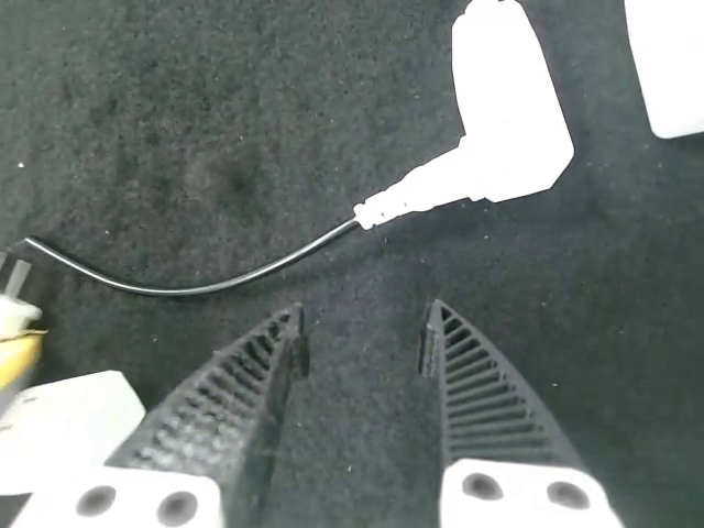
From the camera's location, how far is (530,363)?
0.481 feet

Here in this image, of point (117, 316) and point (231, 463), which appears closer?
point (231, 463)

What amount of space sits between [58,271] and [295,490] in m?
0.112

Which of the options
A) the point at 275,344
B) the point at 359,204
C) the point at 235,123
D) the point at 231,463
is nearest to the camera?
the point at 231,463

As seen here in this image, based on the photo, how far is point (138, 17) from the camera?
0.183 m

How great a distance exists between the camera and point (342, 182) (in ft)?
0.534

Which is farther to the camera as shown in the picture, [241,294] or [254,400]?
[241,294]

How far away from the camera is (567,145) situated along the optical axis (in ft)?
0.420

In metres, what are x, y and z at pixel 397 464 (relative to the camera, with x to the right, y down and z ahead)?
(0.016, 0.063, 0.151)

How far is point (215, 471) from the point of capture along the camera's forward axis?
8.0 cm

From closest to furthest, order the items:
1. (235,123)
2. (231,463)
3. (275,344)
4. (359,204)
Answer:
(231,463)
(275,344)
(359,204)
(235,123)

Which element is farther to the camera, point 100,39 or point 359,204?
point 100,39

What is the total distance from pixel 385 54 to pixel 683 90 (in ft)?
0.286

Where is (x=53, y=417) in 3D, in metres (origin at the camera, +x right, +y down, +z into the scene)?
(-0.090, 0.050, 0.154)

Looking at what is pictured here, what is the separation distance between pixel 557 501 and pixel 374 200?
0.091 metres

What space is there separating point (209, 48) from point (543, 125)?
0.117 meters

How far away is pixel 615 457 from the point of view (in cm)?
14.0

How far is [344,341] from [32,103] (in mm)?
147

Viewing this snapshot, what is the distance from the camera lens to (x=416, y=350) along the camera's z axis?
153 millimetres

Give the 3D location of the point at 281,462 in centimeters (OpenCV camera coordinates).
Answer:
(-2.0, 6.5, 15.7)

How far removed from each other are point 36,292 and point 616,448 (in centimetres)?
19.4

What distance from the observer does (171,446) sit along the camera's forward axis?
3.31 inches

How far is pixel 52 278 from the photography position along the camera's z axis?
17.8 centimetres
